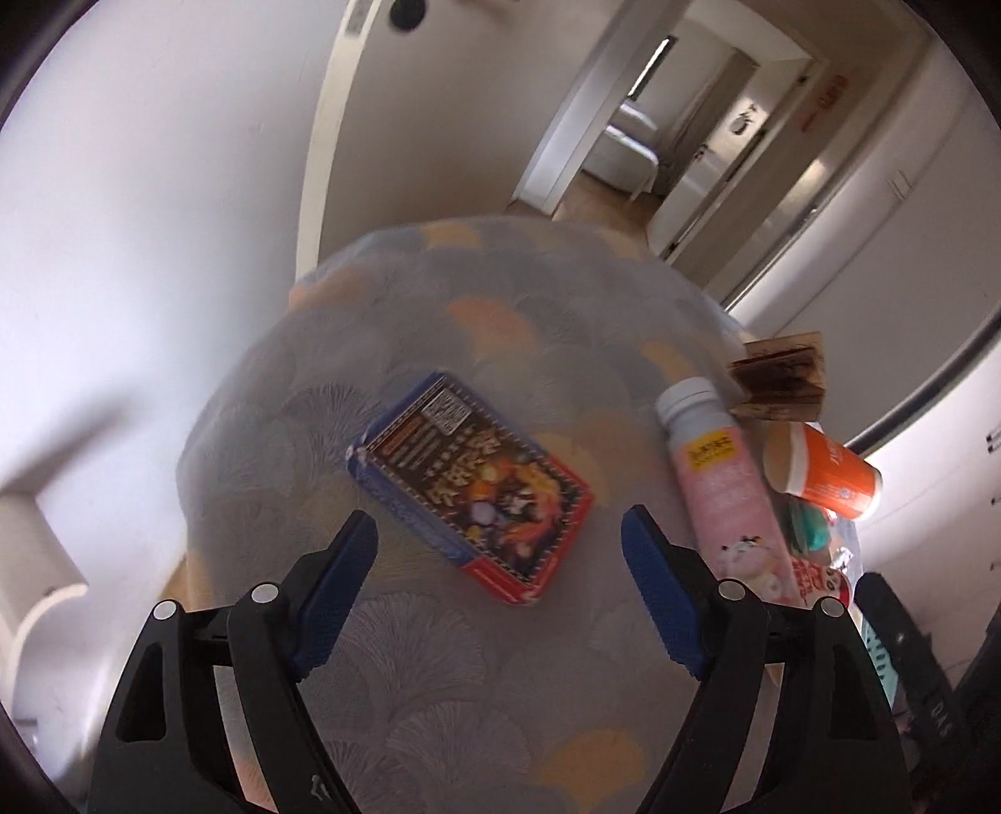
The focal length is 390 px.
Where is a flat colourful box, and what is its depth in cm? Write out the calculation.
Pixel: (473, 495)
Endpoints: (383, 414), (561, 556)
Apparent span = √((561 - 383)² + (556 - 414)²) = 228 px
Actual span ≈ 9.4 cm
Distance = focal length × actual span / apparent span = 390 × 9.4 / 228 = 16.1 cm
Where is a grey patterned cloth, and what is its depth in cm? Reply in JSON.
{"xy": [438, 689], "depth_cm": 12.1}
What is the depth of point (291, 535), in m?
0.132
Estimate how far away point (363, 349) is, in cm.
18.8
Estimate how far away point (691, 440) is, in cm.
20.8
